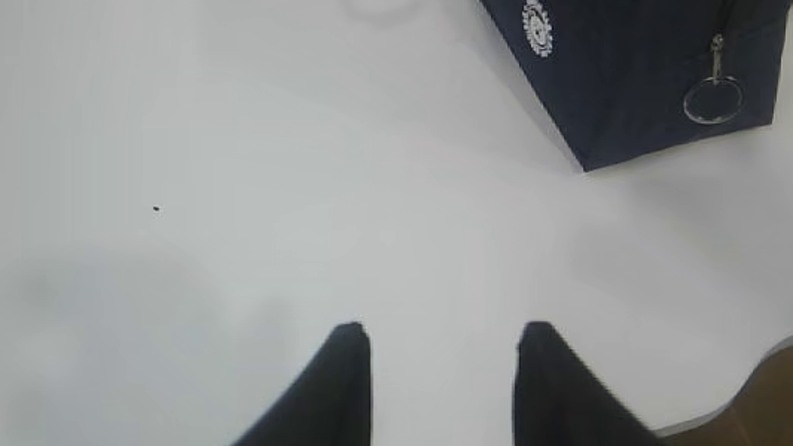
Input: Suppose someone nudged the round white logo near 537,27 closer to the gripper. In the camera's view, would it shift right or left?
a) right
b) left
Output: b
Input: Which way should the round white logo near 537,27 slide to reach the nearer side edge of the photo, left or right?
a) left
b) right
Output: b
